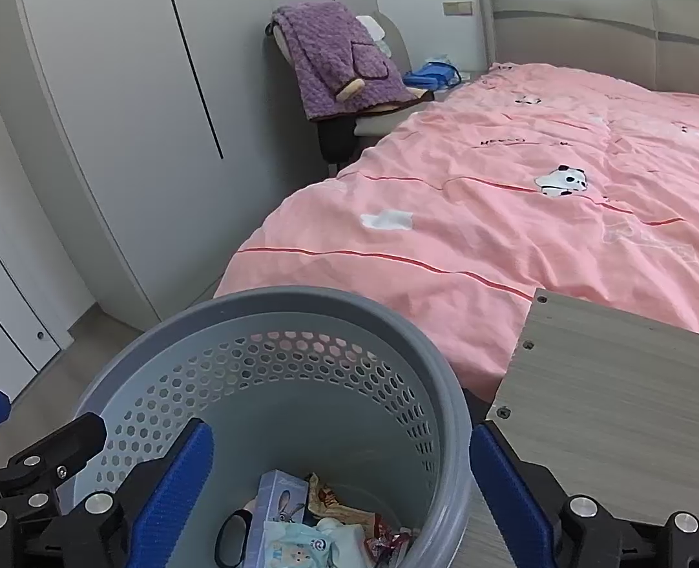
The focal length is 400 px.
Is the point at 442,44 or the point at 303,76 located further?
the point at 442,44

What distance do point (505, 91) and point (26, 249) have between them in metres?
1.915

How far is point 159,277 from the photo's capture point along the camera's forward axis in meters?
1.221

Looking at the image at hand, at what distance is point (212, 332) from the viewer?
301 millimetres

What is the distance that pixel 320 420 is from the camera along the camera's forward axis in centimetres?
34.7

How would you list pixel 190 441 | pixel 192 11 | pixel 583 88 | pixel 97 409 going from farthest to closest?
pixel 583 88 > pixel 192 11 > pixel 97 409 > pixel 190 441

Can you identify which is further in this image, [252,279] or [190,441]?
[252,279]

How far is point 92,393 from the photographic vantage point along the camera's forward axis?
0.233 m

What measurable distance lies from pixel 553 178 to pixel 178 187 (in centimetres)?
111.8

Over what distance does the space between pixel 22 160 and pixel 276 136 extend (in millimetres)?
1056

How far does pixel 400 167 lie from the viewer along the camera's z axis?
28.19 inches

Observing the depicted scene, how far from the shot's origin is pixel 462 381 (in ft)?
1.208

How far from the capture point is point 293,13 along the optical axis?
1164mm

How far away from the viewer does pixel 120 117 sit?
3.170 feet

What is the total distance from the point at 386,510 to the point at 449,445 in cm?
26.2

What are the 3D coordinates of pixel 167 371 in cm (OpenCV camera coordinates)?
(-14.6, 6.8, 28.9)

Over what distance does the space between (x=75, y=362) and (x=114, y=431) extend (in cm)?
144.1

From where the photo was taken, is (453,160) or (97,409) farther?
(453,160)

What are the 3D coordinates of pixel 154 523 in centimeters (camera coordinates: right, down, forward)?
(-4.4, 5.3, 6.9)

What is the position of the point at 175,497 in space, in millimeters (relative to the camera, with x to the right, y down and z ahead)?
(-43, 52, 81)

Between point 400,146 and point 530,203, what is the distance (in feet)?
1.218

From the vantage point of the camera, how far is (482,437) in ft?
0.327

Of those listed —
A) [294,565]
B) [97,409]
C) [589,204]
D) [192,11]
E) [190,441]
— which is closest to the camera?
[190,441]
